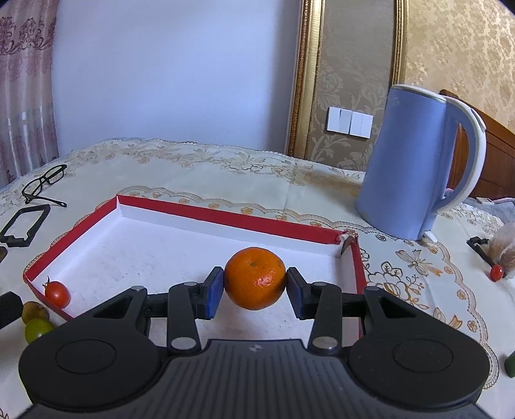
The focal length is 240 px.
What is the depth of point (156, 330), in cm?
16.0
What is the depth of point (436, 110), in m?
0.24
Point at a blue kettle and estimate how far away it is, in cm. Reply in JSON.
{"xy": [418, 167], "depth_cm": 28.2}
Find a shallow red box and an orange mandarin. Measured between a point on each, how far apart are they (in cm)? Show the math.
Shallow red box: pixel (181, 211), depth ≈ 29.6 cm
Orange mandarin: pixel (254, 277), depth ≈ 12.9 cm
Difference in the image plane ≈ 10.1 cm
Depth difference = 29.6 − 12.9 = 16.7 cm
Straight-line distance = √(difference in the image plane² + depth difference²) = √(10.1² + 16.7²) = 19.5 cm
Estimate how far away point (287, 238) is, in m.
0.28
